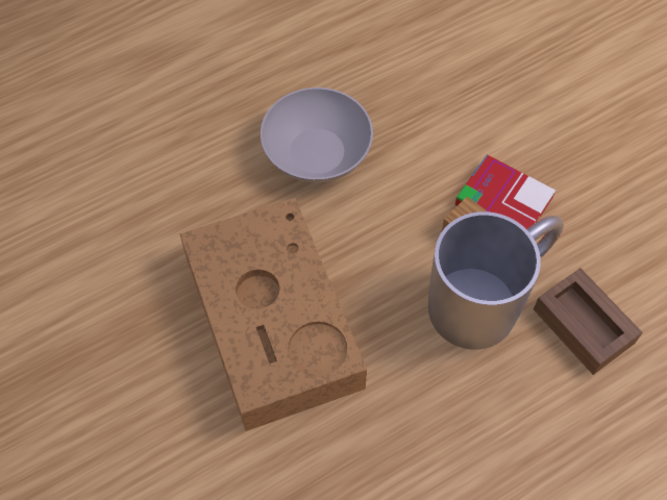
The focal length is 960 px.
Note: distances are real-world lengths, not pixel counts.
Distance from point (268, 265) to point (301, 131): 14.9 cm
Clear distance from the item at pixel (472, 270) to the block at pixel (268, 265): 6.3 cm
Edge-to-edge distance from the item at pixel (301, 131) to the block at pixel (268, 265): 2.4 cm
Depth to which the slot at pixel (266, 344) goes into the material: 0.6 cm
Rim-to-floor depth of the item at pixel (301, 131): 2.6 cm
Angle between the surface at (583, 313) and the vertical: 90 degrees
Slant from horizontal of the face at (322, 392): 90 degrees
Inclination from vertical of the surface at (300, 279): 90 degrees
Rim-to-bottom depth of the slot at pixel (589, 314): 1.1 cm
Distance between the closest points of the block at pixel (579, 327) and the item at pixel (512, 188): 4.7 cm
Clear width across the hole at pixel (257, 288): 3.1 cm
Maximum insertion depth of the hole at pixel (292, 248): 0.4 cm
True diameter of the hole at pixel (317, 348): 4.1 cm
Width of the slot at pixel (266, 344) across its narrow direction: 0.6 cm
